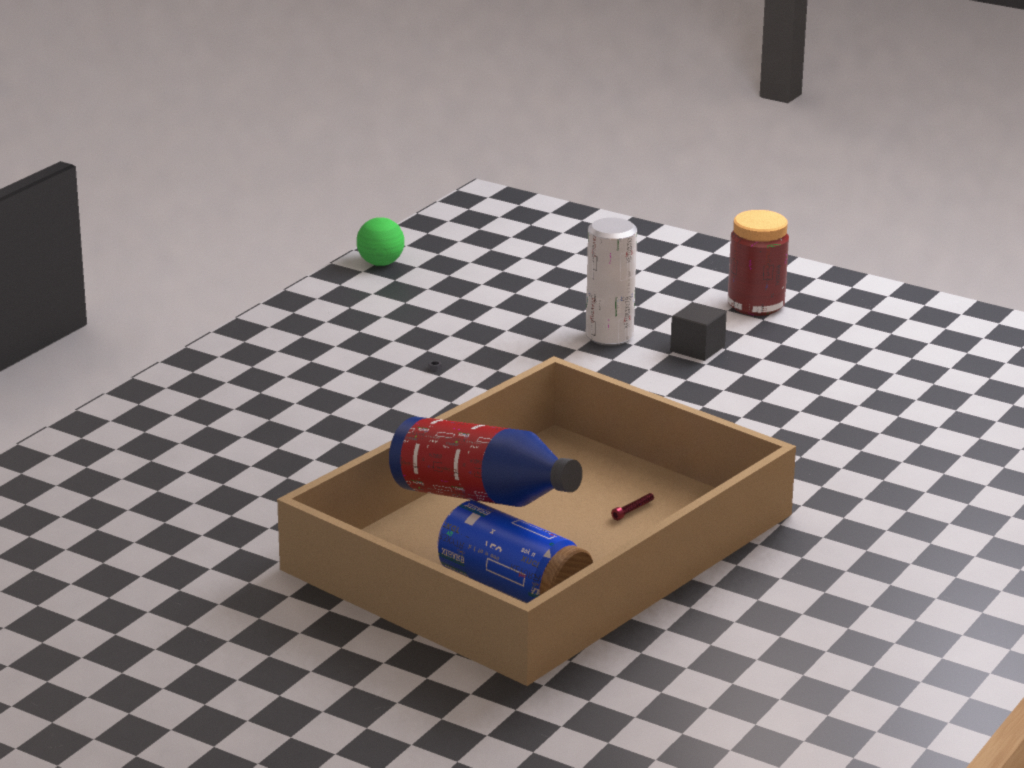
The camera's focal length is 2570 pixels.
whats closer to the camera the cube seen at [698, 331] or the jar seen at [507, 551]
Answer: jar
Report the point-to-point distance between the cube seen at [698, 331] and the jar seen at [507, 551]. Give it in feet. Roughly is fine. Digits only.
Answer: 2
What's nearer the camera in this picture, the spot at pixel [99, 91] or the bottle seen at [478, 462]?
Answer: bottle seen at [478, 462]
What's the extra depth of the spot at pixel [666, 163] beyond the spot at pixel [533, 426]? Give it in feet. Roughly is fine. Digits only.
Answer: 8
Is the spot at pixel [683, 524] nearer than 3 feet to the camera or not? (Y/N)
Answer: N
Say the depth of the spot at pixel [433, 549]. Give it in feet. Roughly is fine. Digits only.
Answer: 8
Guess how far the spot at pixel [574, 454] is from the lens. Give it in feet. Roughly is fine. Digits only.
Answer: 9
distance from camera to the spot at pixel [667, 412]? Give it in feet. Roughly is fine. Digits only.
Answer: 8
